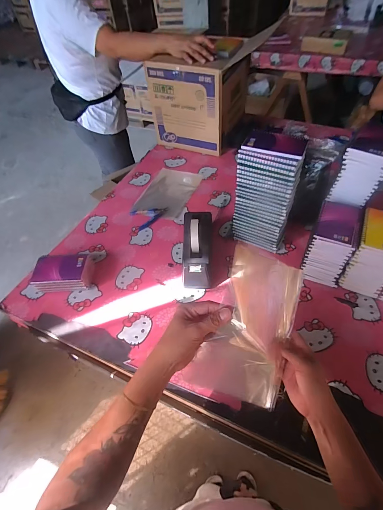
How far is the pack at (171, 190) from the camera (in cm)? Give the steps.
Endpoints: (130, 212), (201, 176)
True size ~ 27.9 cm
Size in the image = sqrt((201 - 130)**2 + (212 - 176)**2) = 80 px
Focal length ~ 270 px
Depth = focal length * true size / size in the image = 270 * 27.9 / 80 = 94.2 cm
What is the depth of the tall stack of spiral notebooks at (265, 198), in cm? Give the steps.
Endpoints: (278, 133), (252, 245)
True size ~ 29.9 cm
Size in the image = sqrt((278 - 252)**2 + (245 - 133)**2) = 115 px
Depth = focal length * true size / size in the image = 270 * 29.9 / 115 = 70.2 cm
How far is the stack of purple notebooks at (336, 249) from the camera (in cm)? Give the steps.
Endpoints: (346, 204), (320, 284)
True size ~ 20.7 cm
Size in the image = sqrt((346 - 320)**2 + (284 - 204)**2) = 84 px
Depth = focal length * true size / size in the image = 270 * 20.7 / 84 = 66.5 cm
